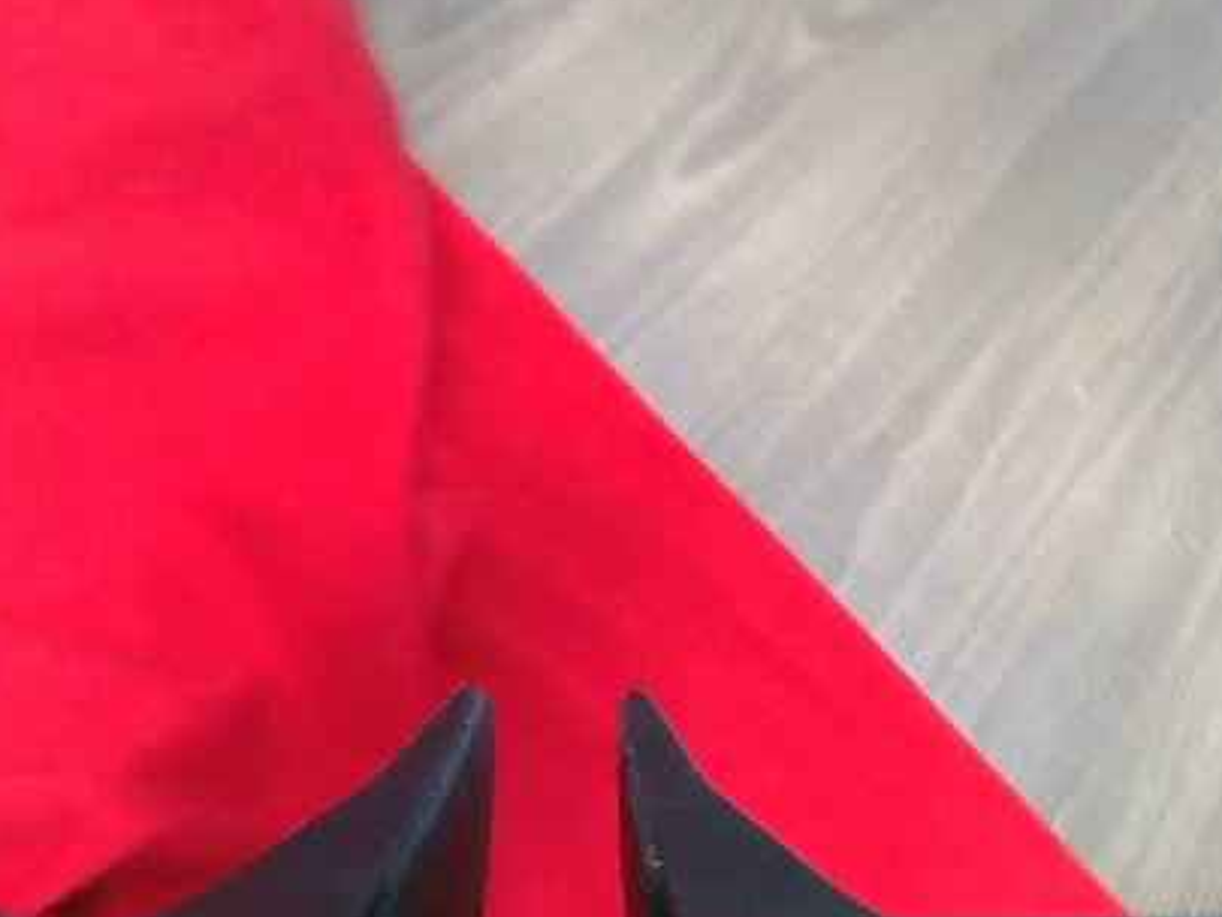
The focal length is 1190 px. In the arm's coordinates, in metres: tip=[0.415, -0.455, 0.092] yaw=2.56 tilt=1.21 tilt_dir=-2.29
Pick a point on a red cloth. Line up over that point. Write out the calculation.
Red cloth: pixel (104, 447)
Spot straight below the gripper: (442, 779)
Error right in the picture ≈ -0.060 m
Error up in the picture ≈ 0.051 m
Picture right, in the arm's axes = (cos(yaw), sin(yaw)) = (cos(2.56), sin(2.56)) = (-0.836, 0.549)
Picture up, in the arm's axes = (-sin(yaw), cos(yaw)) = (-0.549, -0.836)
Move = error right · picture right + error up · picture up = -0.060 · (-0.836, 0.549) + 0.051 · (-0.549, -0.836) = (0.022, -0.076) m
New position = tip + move = (0.415, -0.455) + (0.022, -0.076) = (0.437, -0.531) m
Length of the move = √(0.022² + (-0.076)²) = 0.079 m
Lined up before moving (within 0.02 m)? 0.079 ≥ 0.02, so no
